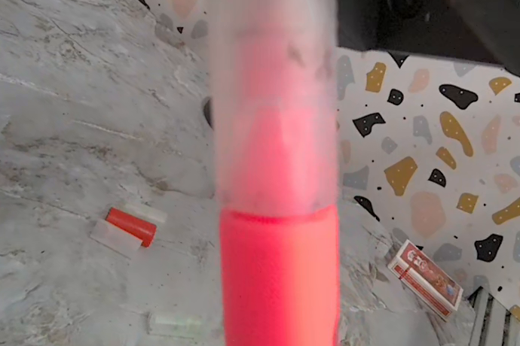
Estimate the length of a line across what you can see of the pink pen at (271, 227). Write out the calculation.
True size ≈ 1.4 cm
Edge pixels: (220, 230), (338, 224)
Apparent size = sqrt((338 - 220)^2 + (230 - 224)^2) = 118 px
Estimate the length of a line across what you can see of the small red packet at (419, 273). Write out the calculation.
True size ≈ 9.1 cm
Edge pixels: (396, 252), (456, 307)
Apparent size = sqrt((456 - 396)^2 + (307 - 252)^2) = 81 px
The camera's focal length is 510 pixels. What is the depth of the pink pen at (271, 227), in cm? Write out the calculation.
Depth = focal length * true size / apparent size = 510 * 1.4 / 118 = 6.1 cm
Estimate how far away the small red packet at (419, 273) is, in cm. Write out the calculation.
Depth = focal length * true size / apparent size = 510 * 9.1 / 81 = 57.3 cm
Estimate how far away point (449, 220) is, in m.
0.707
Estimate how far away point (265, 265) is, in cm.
6.0
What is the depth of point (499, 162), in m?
0.664
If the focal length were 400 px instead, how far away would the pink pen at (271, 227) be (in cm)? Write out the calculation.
Depth = focal length * true size / apparent size = 400 * 1.4 / 118 = 4.7 cm
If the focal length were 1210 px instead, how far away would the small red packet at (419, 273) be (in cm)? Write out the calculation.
Depth = focal length * true size / apparent size = 1210 * 9.1 / 81 = 135.9 cm
